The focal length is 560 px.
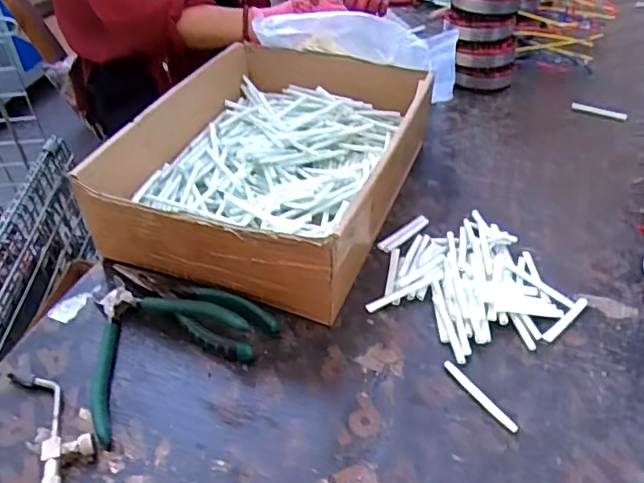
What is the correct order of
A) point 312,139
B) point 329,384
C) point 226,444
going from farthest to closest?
point 312,139, point 329,384, point 226,444

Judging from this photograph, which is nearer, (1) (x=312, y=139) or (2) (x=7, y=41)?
(1) (x=312, y=139)

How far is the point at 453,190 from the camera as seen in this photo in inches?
23.32

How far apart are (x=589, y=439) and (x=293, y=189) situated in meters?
0.329

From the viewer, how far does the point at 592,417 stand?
0.393 m

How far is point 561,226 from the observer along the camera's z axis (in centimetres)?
55.5

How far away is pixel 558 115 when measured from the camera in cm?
71.0

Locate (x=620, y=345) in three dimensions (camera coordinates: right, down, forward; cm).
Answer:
(22.5, 7.9, 43.8)

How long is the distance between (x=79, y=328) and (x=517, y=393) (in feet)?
1.119

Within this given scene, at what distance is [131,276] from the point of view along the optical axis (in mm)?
478

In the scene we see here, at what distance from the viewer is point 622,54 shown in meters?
0.839

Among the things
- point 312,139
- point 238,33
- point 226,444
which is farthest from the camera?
point 238,33

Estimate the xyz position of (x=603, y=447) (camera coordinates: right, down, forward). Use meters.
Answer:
(0.183, 0.135, 0.377)

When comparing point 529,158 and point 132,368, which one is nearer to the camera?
point 132,368

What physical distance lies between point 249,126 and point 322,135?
0.273 ft

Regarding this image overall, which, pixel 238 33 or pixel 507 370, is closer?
pixel 507 370

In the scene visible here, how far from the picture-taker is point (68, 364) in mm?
426

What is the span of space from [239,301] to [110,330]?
105 mm

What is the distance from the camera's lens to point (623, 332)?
1.468 ft

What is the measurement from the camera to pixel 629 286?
1.603ft

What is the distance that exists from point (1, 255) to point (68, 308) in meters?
0.499

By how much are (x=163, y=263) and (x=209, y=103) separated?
0.229 m

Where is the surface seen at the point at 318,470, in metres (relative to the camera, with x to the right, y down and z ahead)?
(-0.003, 0.148, 0.362)
